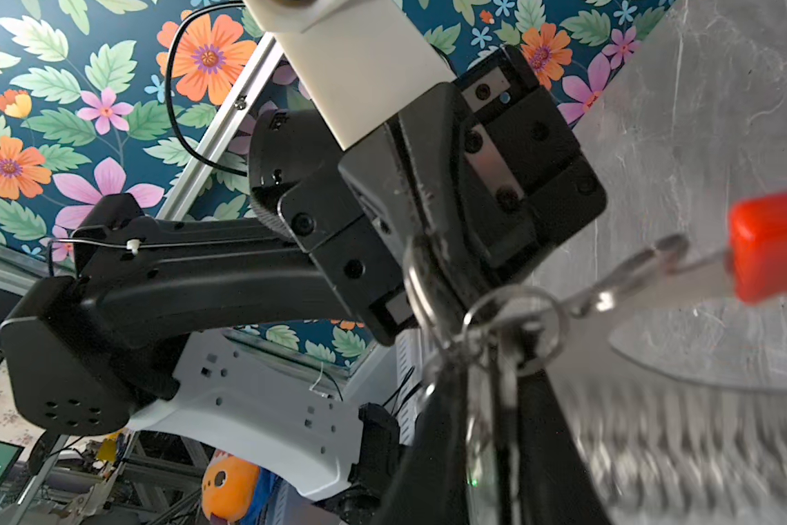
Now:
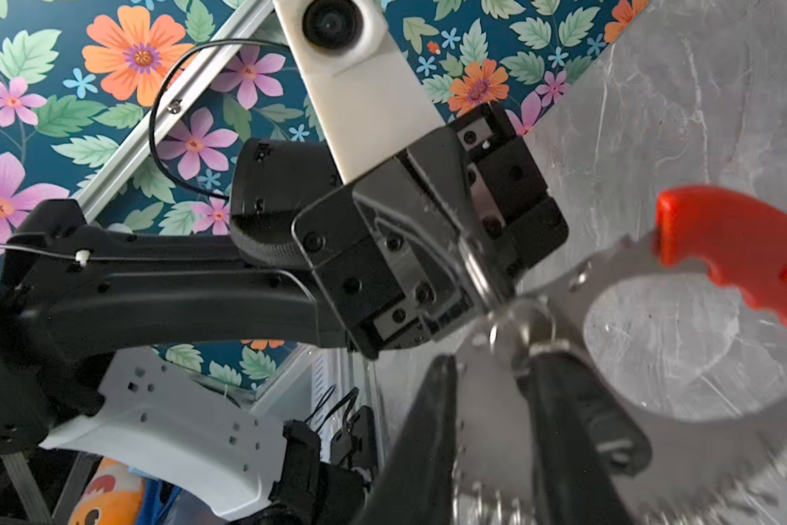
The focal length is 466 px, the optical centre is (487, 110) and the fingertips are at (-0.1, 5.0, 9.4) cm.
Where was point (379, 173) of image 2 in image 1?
[366, 144]
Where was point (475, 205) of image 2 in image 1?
[483, 177]
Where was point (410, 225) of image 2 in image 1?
[382, 210]
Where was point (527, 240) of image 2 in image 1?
[553, 211]
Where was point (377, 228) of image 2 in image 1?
[365, 208]
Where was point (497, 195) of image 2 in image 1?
[514, 162]
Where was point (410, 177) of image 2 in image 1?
[394, 148]
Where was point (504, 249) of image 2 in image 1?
[520, 227]
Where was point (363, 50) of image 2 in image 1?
out of view
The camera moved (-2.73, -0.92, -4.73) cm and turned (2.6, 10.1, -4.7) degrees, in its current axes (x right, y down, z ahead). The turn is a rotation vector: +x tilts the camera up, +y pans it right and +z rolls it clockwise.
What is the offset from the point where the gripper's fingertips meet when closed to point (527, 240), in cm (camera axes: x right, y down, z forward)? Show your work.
Same point in image 1: (553, 211)
Lens distortion: small
With the camera's turn undone = (553, 211) rotated by (-2.6, -10.1, 4.7) degrees = (461, 234)
Parallax in x = 461 - 527 = -66 px
Pixels from centre = 461 - 487 = -26 px
Depth = (focal length * move right - pixels from centre * move ahead) / parallax = (466 * (-2.73) - (-26) * (-4.73)) / (-66) = (-1272.18 - 122.98) / (-66) = -1395.16 / (-66) = 21.1 cm
Right of the camera ~ 1.8 cm
Down from the camera ~ 5.5 cm
Offset = (right, down, depth) - fingertips = (1.8, 5.5, 21.1) - (-0.1, 5.0, 9.4) = (1.9, 0.5, 11.7) cm
Between the fingers? no
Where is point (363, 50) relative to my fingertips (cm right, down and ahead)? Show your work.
Same point in image 1: out of view, so can't triangulate
Depth ~ 17.9 cm
Right of the camera = (x - centre x) * depth / focal length = (363 - 487) * 17.9 / 466 = -4.8 cm
Down from the camera = (y - centre y) * depth / focal length = (50 - 110) * 17.9 / 466 = -2.3 cm
Offset = (right, down, depth) - fingertips = (-4.8, -2.3, 17.9) - (-0.1, 5.0, 9.4) = (-4.7, -7.3, 8.5) cm
Between the fingers? no
